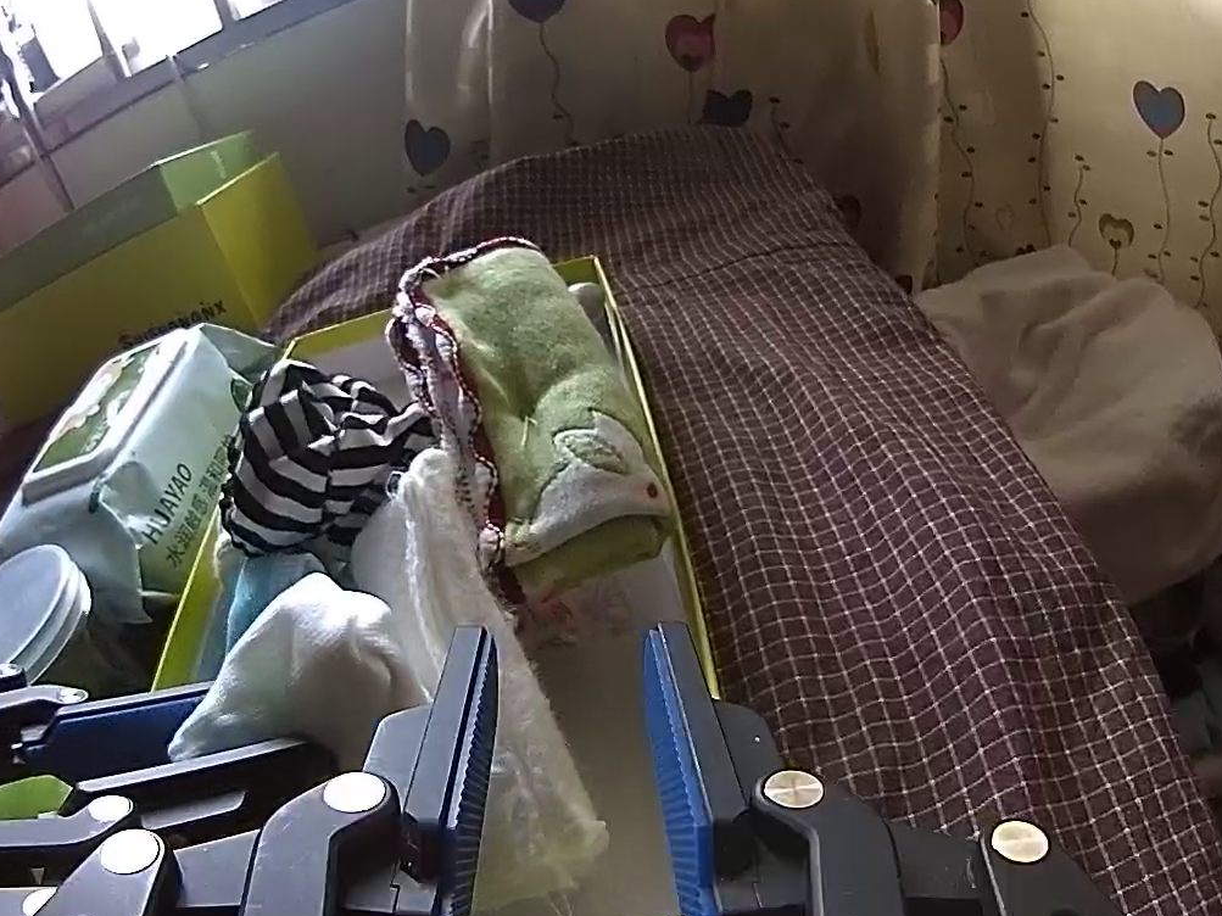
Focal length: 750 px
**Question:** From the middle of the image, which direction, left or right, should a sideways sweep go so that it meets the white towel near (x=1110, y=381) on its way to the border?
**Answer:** Right.

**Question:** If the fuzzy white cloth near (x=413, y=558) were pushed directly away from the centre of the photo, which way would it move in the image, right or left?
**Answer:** Left.

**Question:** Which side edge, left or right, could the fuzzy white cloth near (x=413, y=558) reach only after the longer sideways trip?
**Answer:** Right.

